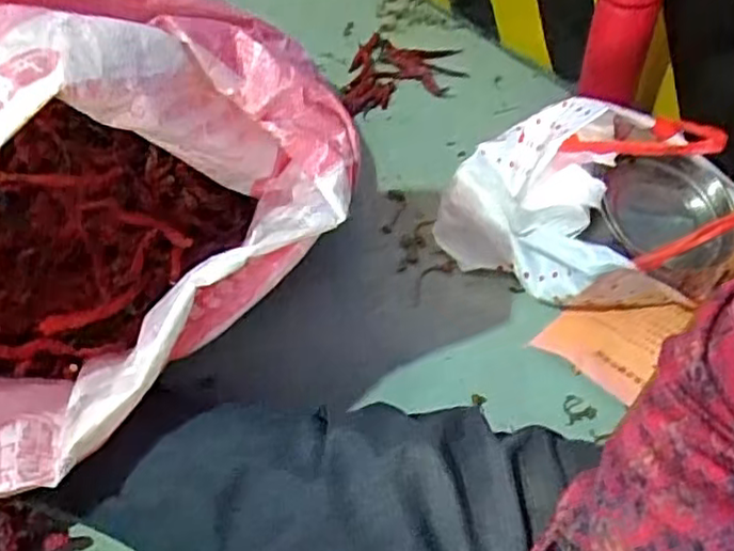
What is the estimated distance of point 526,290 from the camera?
2.386 ft

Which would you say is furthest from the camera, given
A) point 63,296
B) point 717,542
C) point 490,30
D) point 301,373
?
point 490,30

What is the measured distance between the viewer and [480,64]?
1029mm

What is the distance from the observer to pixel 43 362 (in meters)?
0.55

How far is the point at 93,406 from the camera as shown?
0.47m

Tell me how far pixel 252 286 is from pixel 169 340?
3.24 inches

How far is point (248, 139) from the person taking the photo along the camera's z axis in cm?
51.5

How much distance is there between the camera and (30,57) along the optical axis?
0.40 m

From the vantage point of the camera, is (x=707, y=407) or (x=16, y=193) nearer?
(x=707, y=407)

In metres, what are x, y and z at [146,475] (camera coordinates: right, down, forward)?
(-0.155, 0.141, 0.502)

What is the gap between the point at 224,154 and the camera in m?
0.53

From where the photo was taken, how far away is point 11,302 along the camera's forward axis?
1.879 ft

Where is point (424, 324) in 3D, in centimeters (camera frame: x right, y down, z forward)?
(5.8, 4.9, 74.1)

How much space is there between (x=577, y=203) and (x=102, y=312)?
0.42 metres

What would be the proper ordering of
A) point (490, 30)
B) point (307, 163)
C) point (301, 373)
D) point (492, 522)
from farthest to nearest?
1. point (490, 30)
2. point (301, 373)
3. point (307, 163)
4. point (492, 522)

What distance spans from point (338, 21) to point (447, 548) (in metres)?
1.38

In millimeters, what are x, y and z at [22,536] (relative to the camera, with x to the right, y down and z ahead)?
(-273, 207, 559)

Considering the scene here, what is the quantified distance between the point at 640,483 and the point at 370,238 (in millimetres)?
464

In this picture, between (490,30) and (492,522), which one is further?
(490,30)

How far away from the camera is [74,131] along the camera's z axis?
622 mm

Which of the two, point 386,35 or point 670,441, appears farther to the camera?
point 386,35

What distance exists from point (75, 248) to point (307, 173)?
227 millimetres

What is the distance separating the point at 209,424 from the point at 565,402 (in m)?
0.32
